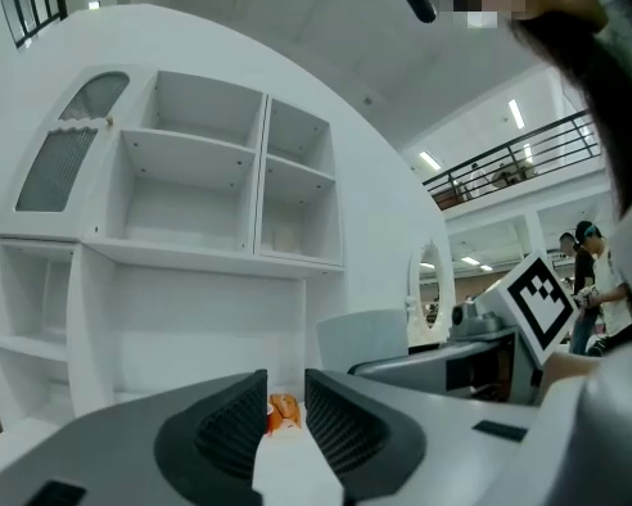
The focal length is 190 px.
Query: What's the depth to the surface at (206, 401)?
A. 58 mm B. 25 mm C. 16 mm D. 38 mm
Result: A.
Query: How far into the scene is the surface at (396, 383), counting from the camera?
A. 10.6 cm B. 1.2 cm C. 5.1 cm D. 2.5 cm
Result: A.
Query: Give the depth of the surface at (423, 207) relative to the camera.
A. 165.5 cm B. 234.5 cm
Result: A.
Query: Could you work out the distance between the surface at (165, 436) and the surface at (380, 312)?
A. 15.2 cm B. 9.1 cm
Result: A.
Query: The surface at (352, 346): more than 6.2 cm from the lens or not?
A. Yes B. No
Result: A.
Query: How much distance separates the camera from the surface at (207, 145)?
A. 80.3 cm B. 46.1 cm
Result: B.
